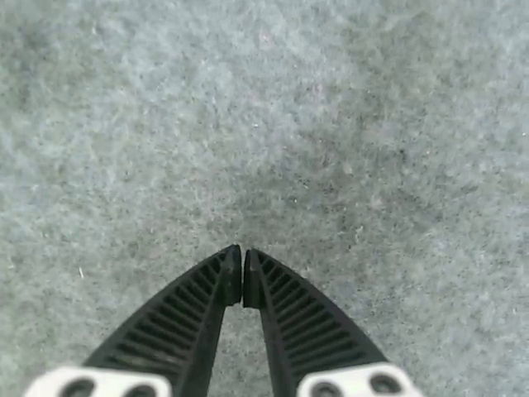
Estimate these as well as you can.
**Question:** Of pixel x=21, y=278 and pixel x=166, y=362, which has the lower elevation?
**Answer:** It's pixel x=21, y=278.

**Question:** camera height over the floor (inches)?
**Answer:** The camera is at 5.7 in.

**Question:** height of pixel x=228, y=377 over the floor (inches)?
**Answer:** Its height is 0.0 in.

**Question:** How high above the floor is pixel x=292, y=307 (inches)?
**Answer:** It's 1.9 in up.

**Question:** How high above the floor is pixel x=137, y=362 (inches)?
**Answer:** Its height is 2.5 in.

